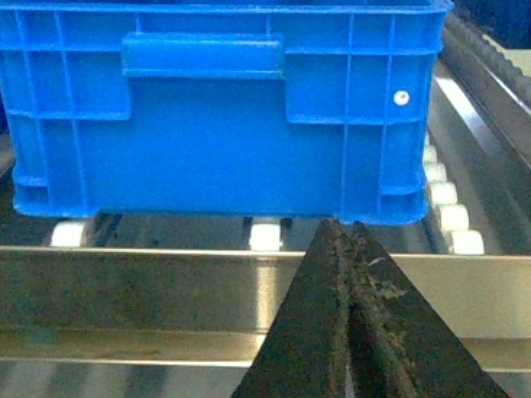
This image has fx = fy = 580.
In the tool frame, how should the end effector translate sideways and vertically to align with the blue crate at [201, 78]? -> left 6.5 centimetres, then down 10.4 centimetres
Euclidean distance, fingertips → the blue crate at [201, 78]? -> 29.4 centimetres
